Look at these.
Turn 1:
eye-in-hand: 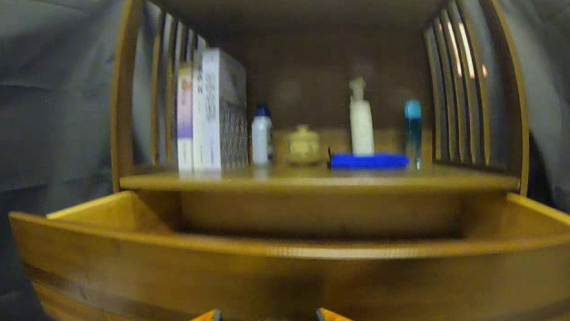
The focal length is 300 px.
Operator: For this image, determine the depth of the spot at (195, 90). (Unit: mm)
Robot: 533 millimeters
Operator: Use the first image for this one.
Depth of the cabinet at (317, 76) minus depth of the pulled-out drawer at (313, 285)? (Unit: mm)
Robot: 511 millimeters
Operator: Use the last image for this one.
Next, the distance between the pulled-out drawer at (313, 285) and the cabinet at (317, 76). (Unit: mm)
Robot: 598 millimeters
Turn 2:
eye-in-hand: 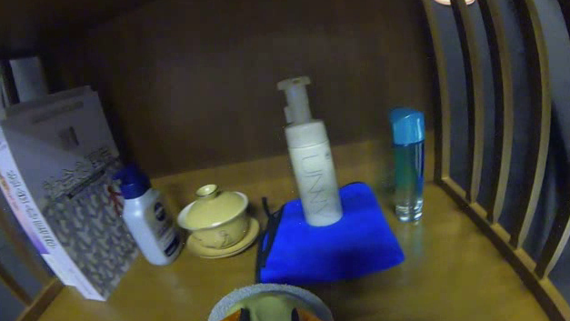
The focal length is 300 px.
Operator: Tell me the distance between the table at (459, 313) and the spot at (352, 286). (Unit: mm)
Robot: 103 millimeters
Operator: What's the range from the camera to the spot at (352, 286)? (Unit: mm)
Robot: 239 millimeters
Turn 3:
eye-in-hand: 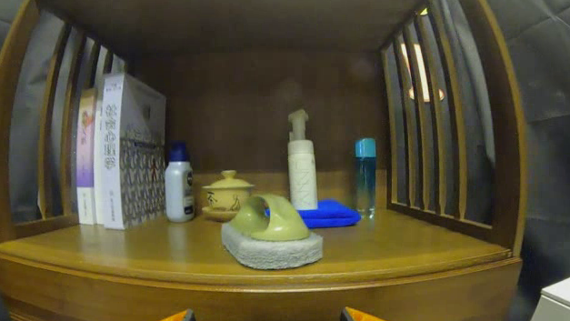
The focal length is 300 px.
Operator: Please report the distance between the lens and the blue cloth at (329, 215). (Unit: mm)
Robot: 388 millimeters
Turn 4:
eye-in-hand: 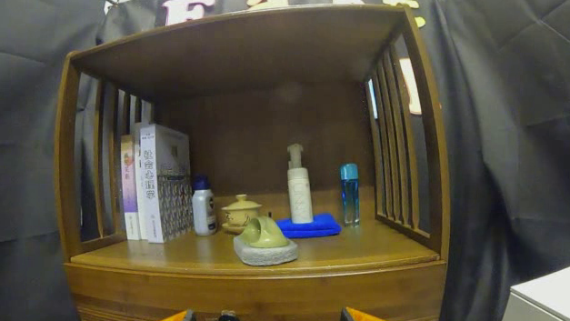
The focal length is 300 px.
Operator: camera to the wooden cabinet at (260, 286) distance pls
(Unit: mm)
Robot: 310 millimeters
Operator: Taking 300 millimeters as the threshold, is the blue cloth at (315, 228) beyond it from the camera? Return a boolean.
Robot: true
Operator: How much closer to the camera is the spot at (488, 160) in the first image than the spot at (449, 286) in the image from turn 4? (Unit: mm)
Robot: 700 millimeters
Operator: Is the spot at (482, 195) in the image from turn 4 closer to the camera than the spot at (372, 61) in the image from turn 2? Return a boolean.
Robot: false
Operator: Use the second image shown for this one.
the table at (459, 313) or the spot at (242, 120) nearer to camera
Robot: the table at (459, 313)
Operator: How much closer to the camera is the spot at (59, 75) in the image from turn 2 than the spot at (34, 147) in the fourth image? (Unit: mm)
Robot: 432 millimeters
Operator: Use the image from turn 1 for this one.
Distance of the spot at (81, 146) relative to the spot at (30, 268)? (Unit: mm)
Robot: 777 millimeters
